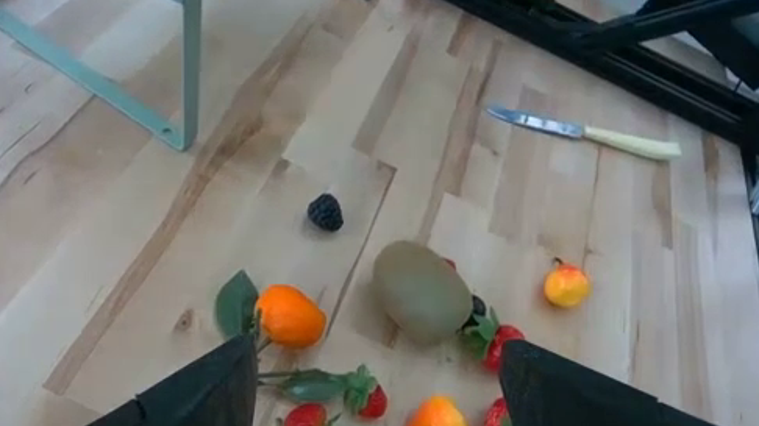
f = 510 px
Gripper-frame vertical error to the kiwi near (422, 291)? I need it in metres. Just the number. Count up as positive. -0.064
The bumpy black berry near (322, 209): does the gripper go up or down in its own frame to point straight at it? down
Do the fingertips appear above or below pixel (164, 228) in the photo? Below
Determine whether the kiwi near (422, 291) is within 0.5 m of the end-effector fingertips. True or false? True
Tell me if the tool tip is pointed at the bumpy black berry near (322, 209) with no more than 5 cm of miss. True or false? True
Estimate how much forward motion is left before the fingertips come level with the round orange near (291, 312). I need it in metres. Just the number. 0.164
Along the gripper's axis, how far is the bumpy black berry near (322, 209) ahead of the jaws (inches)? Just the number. 10.0
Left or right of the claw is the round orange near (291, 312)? left
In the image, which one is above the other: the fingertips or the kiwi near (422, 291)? The kiwi near (422, 291)
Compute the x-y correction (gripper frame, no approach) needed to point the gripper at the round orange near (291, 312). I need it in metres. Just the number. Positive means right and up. [-0.036, -0.065]
